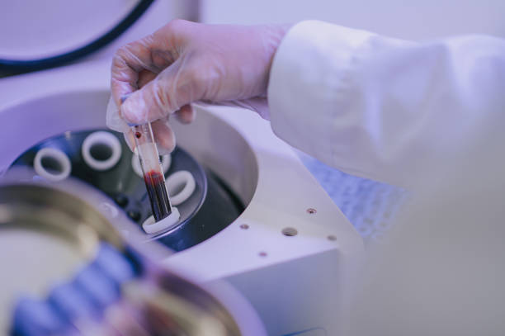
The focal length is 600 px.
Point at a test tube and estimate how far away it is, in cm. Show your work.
Location: (152, 171)
Opposite edges: (140, 125), (163, 217)
Apparent size = √((163 - 140)² + (217 - 125)²) = 95 px
True size ≈ 7.6 cm
Distance = focal length × true size / apparent size = 600 × 7.6 / 95 = 48.0 cm
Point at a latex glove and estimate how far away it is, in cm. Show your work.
Location: (190, 74)
Opposite edges: (109, 104), (285, 31)
Apparent size = √((285 - 109)² + (104 - 31)²) = 191 px
True size ≈ 14.6 cm
Distance = focal length × true size / apparent size = 600 × 14.6 / 191 = 45.9 cm
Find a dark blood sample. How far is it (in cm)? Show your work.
Location: (158, 195)
Opposite edges: (151, 171), (162, 218)
Apparent size = √((162 - 151)² + (218 - 171)²) = 48 px
True size ≈ 3.9 cm
Distance = focal length × true size / apparent size = 600 × 3.9 / 48 = 48.8 cm
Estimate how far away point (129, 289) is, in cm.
29.0
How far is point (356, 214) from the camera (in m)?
0.537
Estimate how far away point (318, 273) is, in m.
0.423
